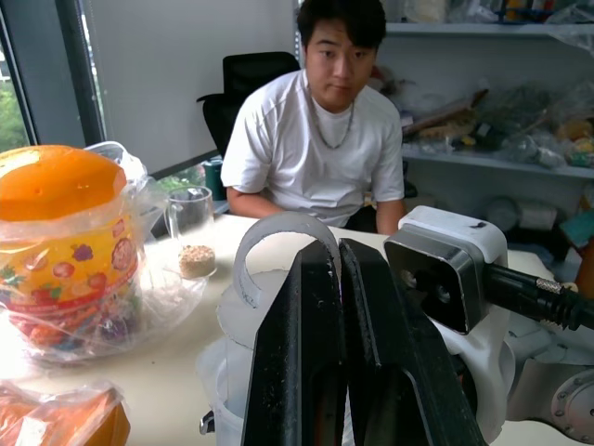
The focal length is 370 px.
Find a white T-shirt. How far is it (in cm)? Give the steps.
Location: (279, 158)
Edges: (237, 121), (403, 173)
Span in pixels = √((403 − 237)² + (173 − 121)²) = 174 px
True span ≈ 45.9 cm
Distance from the camera = focal length × true span / span in pixels = 370 × 45.9 / 174 = 97.6 cm
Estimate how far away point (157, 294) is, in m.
0.437
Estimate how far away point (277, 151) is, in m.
0.926
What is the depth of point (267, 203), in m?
0.962
